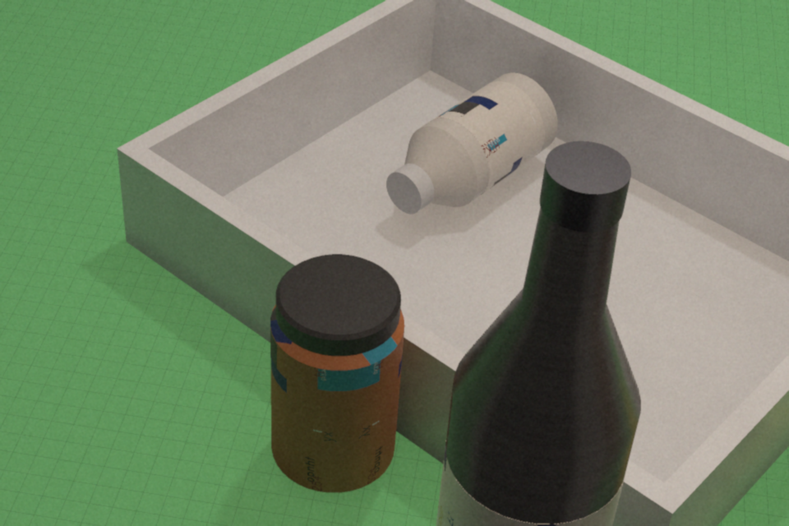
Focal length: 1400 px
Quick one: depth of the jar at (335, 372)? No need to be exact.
~68 cm
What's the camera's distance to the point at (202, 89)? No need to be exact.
~103 cm
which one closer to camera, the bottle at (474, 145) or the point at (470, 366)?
the point at (470, 366)
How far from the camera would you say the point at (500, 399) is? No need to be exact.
~53 cm
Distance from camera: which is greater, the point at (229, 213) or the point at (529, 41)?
the point at (529, 41)
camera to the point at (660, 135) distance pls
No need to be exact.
~93 cm
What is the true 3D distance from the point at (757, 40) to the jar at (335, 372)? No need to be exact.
~59 cm
